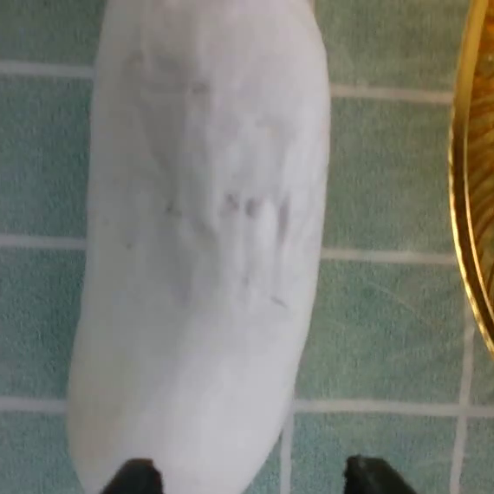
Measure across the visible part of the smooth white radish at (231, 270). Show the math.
True span ~ 4.8 cm
Edge pixels: (85, 258), (317, 277)
Span in pixels = sqrt((317 - 85)**2 + (277 - 258)**2) = 233 px
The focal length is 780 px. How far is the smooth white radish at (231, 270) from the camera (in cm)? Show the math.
Depth = focal length * true span / span in pixels = 780 * 4.8 / 233 = 16.1 cm
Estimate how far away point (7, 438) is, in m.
0.201
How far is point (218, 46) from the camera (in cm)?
14.6
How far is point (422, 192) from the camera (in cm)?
20.6
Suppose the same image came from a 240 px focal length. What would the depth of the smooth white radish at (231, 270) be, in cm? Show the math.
Depth = focal length * true span / span in pixels = 240 * 4.8 / 233 = 4.9 cm
